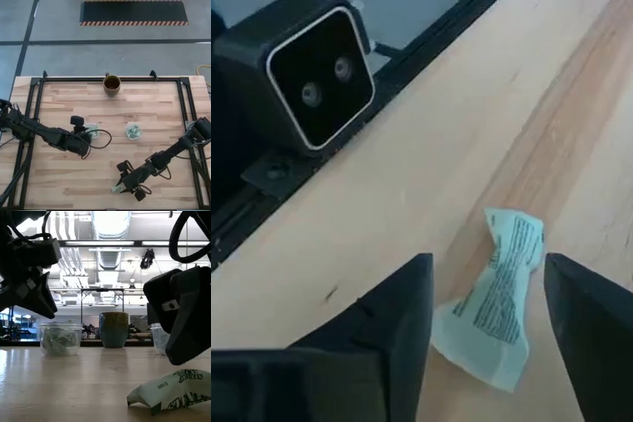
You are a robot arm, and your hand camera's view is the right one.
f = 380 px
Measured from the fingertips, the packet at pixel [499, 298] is 0.4 inches away.
